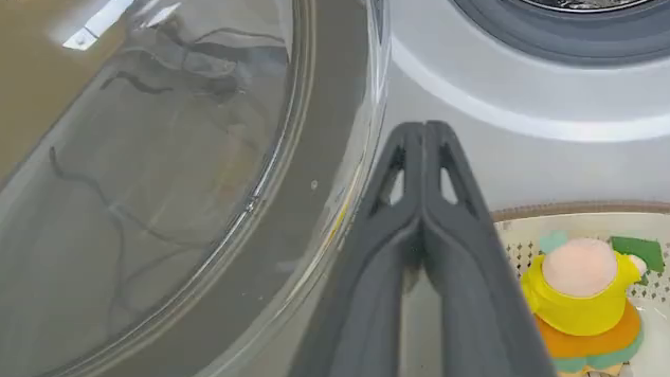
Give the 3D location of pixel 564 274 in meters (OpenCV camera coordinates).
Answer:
(0.223, 0.087, 0.495)

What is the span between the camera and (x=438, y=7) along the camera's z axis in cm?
44.0

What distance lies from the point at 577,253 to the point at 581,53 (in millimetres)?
197

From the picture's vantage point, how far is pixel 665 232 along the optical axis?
51.2cm

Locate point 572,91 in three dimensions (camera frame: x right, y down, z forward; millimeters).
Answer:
(227, -91, 466)

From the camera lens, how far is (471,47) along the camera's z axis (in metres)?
0.460

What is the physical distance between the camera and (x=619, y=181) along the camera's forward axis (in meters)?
0.512

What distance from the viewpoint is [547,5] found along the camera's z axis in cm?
43.5

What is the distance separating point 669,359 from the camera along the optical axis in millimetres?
541

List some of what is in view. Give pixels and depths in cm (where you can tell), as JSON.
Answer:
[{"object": "door", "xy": [57, 56]}, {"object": "machine", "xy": [661, 109], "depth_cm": 45.3}]

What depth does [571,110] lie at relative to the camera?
18.89 inches

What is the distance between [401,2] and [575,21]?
163 millimetres

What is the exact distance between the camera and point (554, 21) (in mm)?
435
